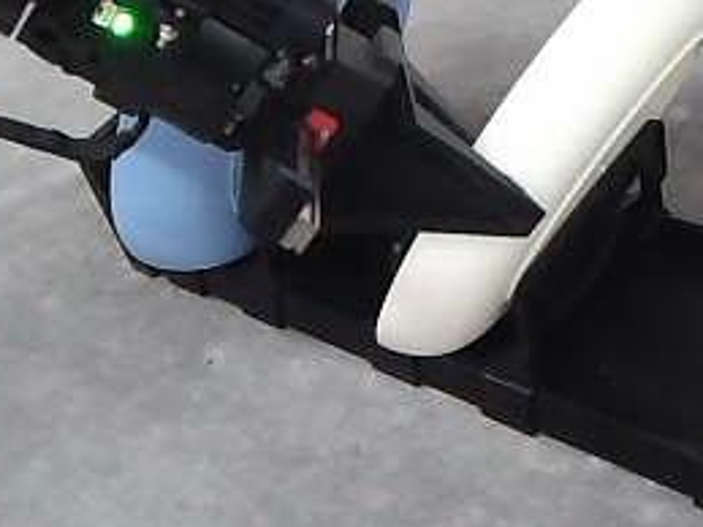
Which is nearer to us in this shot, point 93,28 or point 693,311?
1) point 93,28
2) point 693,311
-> 1
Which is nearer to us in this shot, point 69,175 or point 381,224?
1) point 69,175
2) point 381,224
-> 2
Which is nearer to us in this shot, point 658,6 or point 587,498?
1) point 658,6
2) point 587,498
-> 1
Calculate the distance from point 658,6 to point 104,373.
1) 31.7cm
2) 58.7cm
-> 1
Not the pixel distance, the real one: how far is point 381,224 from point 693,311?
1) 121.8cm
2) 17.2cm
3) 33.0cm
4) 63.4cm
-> 2
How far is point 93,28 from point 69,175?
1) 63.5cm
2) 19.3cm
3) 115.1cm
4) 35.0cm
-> 4
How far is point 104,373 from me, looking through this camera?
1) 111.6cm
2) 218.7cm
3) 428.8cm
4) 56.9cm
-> 4
